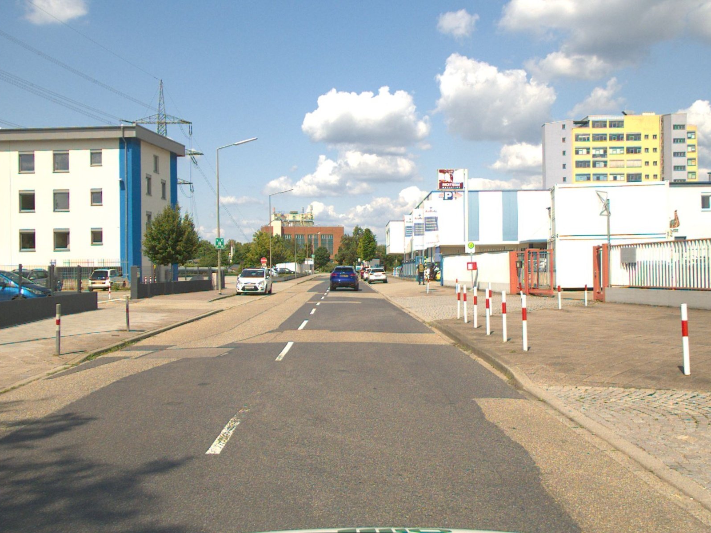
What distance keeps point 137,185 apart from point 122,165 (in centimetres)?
200

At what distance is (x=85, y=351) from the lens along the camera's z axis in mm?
14414

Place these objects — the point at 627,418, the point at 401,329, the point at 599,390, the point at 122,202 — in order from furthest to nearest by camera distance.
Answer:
the point at 122,202 > the point at 401,329 > the point at 599,390 > the point at 627,418

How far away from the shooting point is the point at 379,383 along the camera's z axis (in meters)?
10.1

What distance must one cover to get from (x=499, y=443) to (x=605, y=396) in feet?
9.21

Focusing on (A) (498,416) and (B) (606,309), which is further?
(B) (606,309)

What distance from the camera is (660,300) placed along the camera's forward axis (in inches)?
894

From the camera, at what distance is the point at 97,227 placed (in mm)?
57760

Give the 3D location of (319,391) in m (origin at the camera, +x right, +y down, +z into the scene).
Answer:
(-0.48, 1.57, 9.46)

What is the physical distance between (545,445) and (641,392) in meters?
2.91

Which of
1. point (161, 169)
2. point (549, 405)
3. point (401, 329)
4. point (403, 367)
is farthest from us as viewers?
point (161, 169)

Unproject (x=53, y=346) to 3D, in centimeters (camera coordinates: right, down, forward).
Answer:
(-634, 160, 1509)

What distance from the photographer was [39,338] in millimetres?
16720

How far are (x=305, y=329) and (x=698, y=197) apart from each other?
177 ft

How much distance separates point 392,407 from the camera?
8.44 metres

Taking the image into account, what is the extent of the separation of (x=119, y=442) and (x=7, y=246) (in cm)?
5780

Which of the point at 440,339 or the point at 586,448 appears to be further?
the point at 440,339

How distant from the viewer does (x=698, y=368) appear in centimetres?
1005

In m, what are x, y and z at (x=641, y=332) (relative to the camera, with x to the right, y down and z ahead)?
(6.17, 1.36, 15.51)

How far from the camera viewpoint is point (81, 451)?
644cm

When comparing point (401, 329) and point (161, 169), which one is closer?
point (401, 329)

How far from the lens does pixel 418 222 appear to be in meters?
74.6

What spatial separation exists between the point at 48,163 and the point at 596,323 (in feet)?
169
